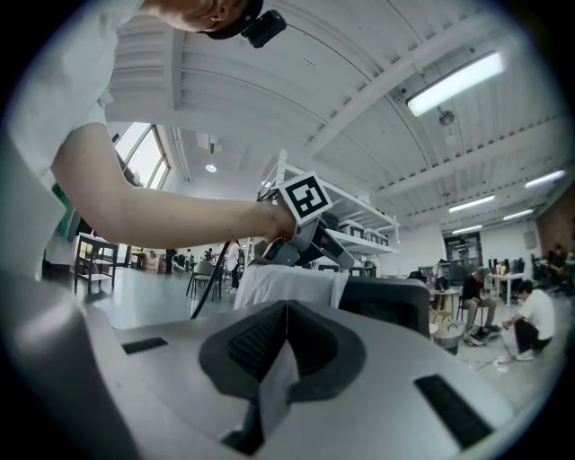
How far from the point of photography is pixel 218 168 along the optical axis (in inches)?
220.86

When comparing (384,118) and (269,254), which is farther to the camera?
(384,118)

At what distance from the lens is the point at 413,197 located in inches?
102.85

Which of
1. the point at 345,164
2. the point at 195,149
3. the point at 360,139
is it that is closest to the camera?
the point at 360,139

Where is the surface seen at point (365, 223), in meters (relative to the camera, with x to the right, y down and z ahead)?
(1.173, -0.105, 1.928)

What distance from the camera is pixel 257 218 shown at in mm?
206

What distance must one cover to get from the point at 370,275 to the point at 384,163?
1.912 m

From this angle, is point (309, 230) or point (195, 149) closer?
point (309, 230)

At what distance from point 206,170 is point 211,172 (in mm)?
282

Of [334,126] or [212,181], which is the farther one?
[212,181]

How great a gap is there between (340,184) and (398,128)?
1286mm

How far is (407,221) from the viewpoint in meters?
3.609

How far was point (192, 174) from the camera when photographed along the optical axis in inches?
238.01

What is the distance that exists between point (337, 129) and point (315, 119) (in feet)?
1.094

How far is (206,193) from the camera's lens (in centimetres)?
610.9

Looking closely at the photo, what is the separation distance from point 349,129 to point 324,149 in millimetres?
487

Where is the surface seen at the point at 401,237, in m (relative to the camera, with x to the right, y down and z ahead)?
(4.376, 0.294, 4.413)

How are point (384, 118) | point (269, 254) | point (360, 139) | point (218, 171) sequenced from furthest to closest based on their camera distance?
point (218, 171), point (360, 139), point (384, 118), point (269, 254)

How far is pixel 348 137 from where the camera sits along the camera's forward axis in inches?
64.67

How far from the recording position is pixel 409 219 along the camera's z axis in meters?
3.560

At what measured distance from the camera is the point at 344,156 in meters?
2.001

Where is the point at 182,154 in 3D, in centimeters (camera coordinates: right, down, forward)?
(-430.5, -305.4, 426.3)

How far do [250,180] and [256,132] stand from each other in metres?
4.937
